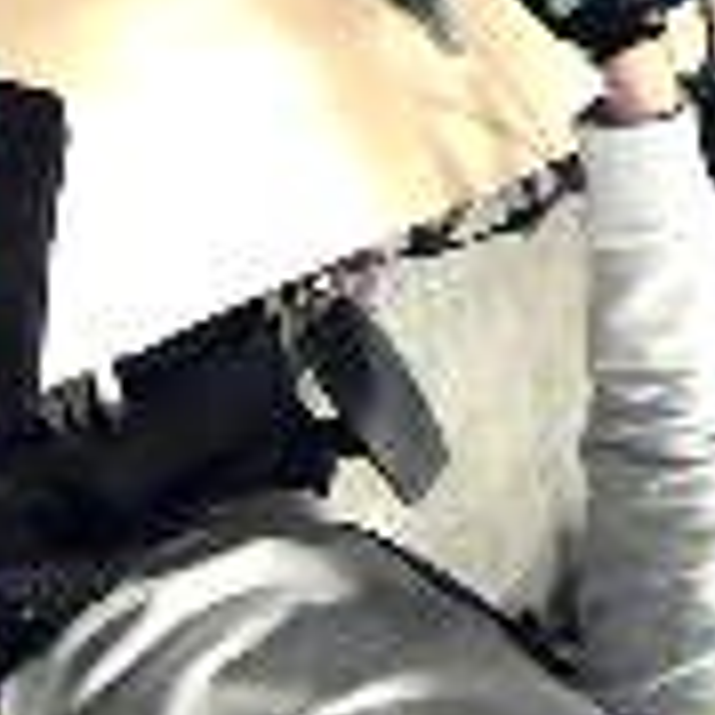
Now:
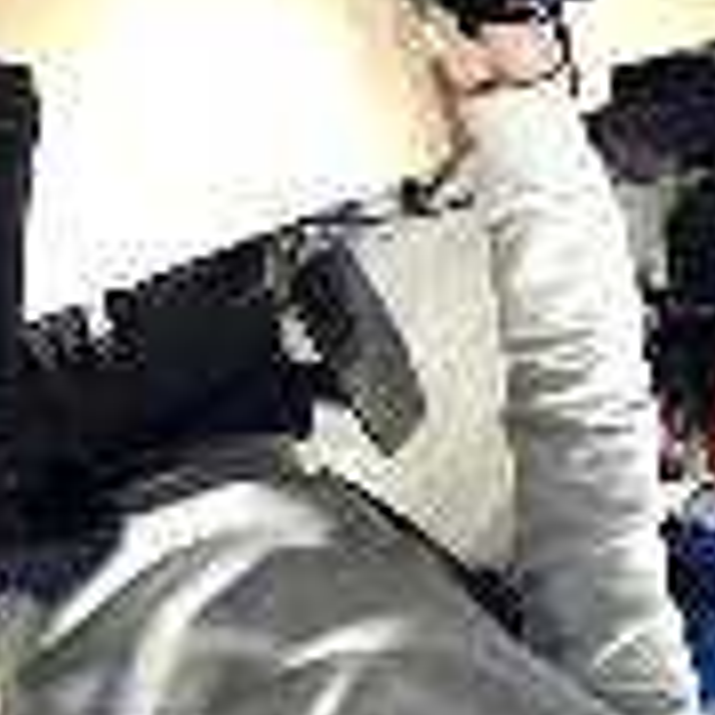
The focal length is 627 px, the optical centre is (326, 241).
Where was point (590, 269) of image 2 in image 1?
moved
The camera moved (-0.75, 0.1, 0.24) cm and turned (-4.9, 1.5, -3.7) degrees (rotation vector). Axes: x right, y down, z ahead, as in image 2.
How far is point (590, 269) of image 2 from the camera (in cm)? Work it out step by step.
In image 1: it moved, so can't triangulate
Depth by eye ≈ 36.6 cm
